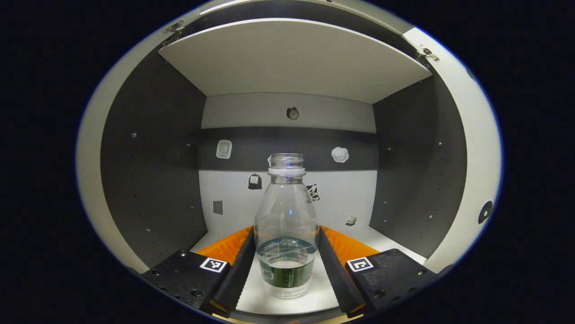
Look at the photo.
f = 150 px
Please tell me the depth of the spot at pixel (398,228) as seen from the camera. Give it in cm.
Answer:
23.3 centimetres
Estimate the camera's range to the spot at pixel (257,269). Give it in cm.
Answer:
20.2 centimetres
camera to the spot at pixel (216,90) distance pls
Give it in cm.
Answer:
28.5 centimetres
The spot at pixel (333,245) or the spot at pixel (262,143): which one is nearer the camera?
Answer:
The spot at pixel (333,245)
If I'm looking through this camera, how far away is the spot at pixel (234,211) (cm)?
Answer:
31.1 centimetres
